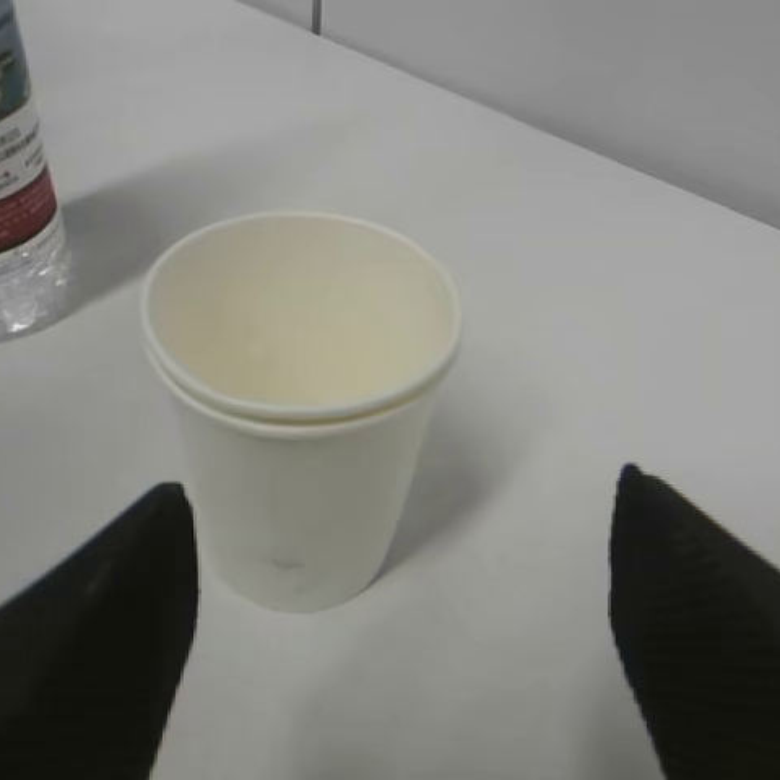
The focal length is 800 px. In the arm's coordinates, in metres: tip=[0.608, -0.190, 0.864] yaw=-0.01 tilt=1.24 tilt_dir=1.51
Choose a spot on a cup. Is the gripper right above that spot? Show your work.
Cup: pixel (304, 423)
Going straight down, the gripper lands at: (340, 763)
Error right in the picture ≈ -0.016 m
Error up in the picture ≈ 0.037 m
Picture right, in the arm's axes = (cos(yaw), sin(yaw)) = (cos(-0.01), sin(-0.01)) = (1.000, -0.010)
Picture up, in the arm's axes = (-sin(yaw), cos(yaw)) = (0.010, 1.000)
Move = error right × picture right + error up × picture up = -0.016 × (1.000, -0.010) + 0.037 × (0.010, 1.000) = (-0.016, 0.037) m
Target = tip + move = (0.608, -0.190) + (-0.016, 0.037) = (0.592, -0.153) m
Length of the move = √((-0.016)² + 0.037²) = 0.040 m
Lined up (within 0.02 m)? 0.040 ≥ 0.02, so no
